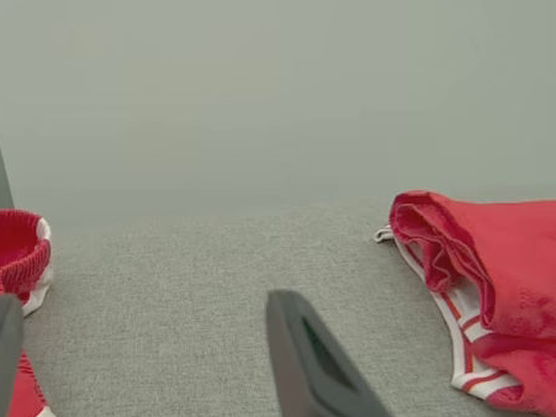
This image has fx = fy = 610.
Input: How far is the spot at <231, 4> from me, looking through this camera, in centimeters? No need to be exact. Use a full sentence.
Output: Measured from the camera, the spot at <231, 4> is 72 cm away.
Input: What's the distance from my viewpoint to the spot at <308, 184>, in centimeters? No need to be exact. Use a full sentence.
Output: The camera sees the spot at <308, 184> at a depth of 83 cm.
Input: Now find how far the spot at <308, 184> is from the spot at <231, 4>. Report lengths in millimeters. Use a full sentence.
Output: Going straight from the spot at <231, 4> to the spot at <308, 184> covers 246 mm.
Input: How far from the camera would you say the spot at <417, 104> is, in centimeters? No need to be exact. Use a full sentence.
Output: The depth of the spot at <417, 104> is 82 cm.
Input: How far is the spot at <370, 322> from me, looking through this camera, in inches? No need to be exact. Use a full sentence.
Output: The distance from the camera to the spot at <370, 322> is 13 in.
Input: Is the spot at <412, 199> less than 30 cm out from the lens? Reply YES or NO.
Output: NO
